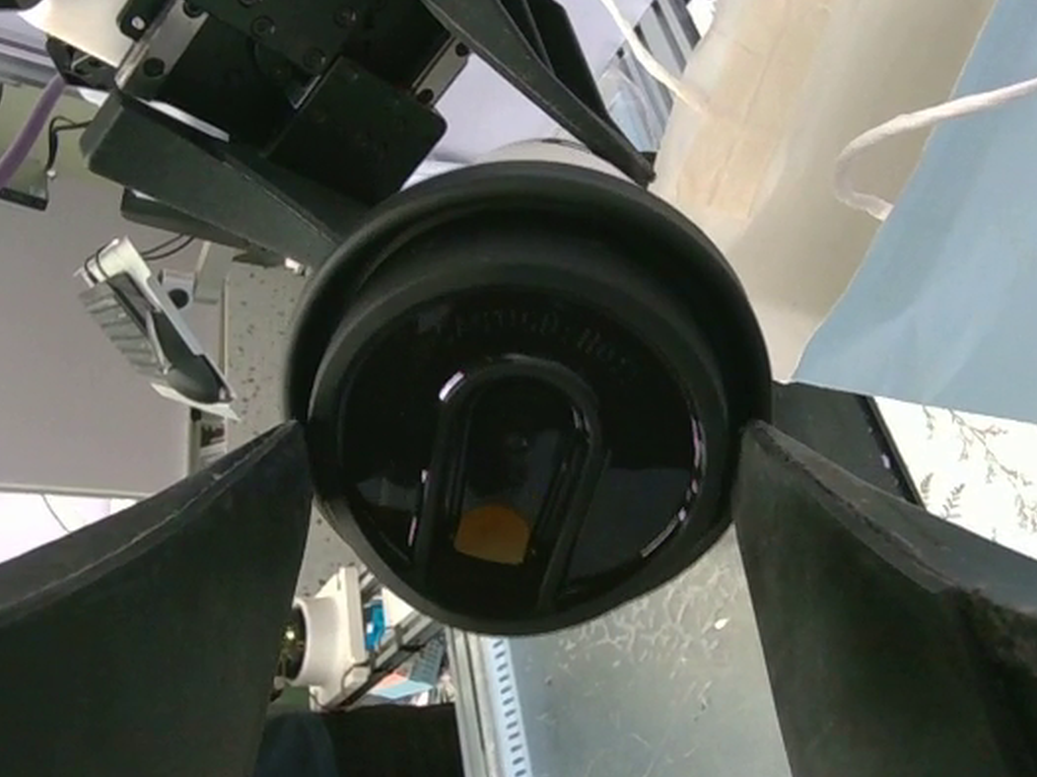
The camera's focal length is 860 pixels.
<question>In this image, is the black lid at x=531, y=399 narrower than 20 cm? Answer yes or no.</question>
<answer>Yes</answer>
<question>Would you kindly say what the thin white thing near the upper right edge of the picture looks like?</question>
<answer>A white cord</answer>
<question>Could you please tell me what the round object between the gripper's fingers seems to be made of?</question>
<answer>Shiny black plastic</answer>
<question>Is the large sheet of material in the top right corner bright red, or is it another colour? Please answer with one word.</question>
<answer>Blue</answer>
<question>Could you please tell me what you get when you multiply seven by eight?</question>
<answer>Seven multiplied by eight is fifty-six.</answer>
